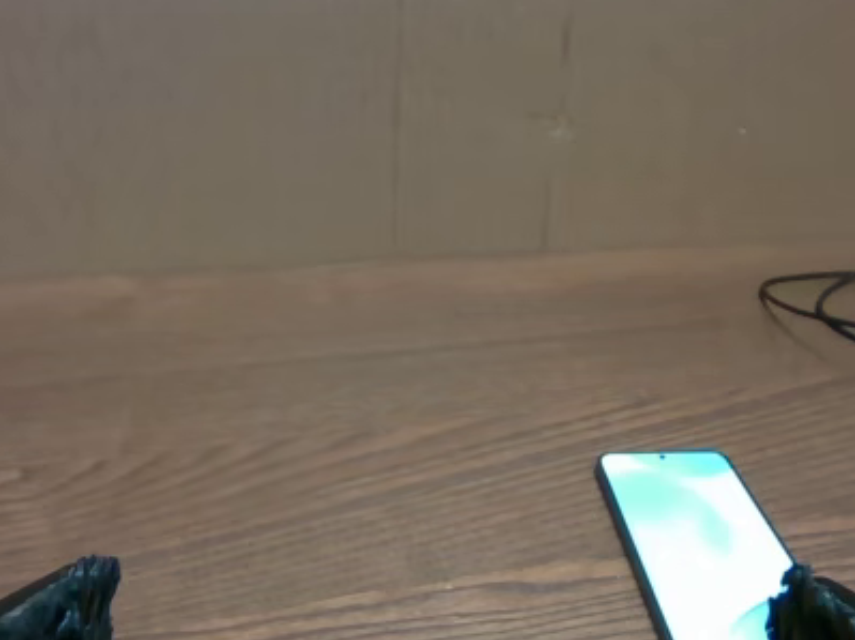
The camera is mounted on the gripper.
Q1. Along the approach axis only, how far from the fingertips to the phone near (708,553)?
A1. 182 mm

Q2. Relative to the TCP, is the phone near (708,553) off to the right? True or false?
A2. True

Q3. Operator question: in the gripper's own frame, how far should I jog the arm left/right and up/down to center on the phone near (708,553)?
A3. 119 mm to the right and 153 mm down

